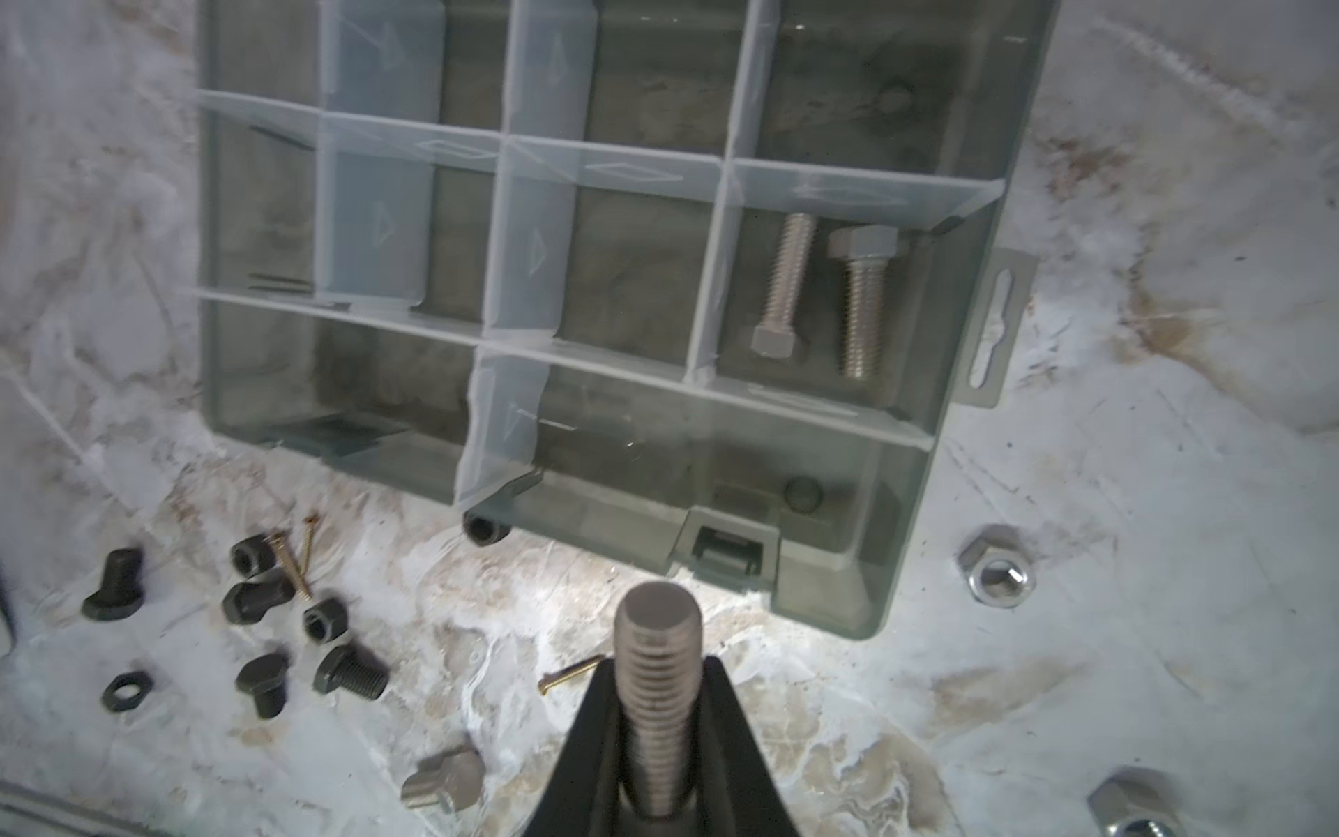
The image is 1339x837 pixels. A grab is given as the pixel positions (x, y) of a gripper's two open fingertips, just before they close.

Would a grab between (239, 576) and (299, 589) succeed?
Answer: Yes

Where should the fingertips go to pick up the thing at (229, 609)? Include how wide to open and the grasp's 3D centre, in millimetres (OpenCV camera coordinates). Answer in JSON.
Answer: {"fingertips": [[237, 518], [294, 624]], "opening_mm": 69, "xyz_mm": [-237, 87, 282]}

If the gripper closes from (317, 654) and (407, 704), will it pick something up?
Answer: Yes

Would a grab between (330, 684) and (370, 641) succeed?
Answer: Yes

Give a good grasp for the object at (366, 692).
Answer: [[353, 710], [365, 621]]

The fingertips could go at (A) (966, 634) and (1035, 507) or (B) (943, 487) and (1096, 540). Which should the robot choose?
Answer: A

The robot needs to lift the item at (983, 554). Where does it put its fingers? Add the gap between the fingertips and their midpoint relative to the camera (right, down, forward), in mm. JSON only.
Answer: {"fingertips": [[943, 603], [1044, 535]], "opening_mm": 44, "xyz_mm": [129, 56, 182]}

